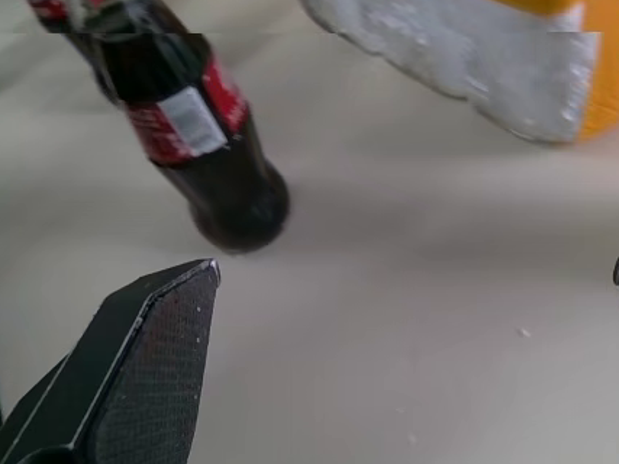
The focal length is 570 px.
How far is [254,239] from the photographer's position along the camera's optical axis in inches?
12.37

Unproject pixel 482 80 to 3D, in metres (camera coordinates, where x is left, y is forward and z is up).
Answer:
(-0.091, 0.298, 0.080)

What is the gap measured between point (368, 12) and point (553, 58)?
0.142 meters

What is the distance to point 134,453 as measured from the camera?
0.066 m

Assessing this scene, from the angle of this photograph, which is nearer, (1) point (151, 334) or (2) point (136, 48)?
(1) point (151, 334)

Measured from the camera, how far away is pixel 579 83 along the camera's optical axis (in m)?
0.254

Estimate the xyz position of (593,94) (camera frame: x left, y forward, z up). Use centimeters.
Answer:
(-13.3, 26.2, 6.4)

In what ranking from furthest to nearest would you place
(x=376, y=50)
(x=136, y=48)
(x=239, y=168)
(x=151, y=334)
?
(x=376, y=50)
(x=239, y=168)
(x=136, y=48)
(x=151, y=334)

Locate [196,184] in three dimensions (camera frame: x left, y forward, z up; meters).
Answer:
(0.055, 0.281, 0.023)

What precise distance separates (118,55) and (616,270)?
20.8 cm

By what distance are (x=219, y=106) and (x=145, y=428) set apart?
20.7 cm

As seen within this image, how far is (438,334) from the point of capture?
257 mm

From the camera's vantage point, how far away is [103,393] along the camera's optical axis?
62 mm

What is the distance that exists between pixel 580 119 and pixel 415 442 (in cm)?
17.3

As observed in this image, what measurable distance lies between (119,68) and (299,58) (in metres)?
0.208

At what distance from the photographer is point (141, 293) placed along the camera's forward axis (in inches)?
3.19

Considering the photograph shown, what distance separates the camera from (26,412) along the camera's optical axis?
0.061 meters

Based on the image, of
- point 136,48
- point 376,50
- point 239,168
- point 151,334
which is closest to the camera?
point 151,334

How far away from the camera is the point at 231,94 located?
0.266 meters

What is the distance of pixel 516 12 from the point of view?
243mm

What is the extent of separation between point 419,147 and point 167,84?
0.154 meters

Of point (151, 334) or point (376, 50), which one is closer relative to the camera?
point (151, 334)

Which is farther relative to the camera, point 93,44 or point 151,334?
point 93,44
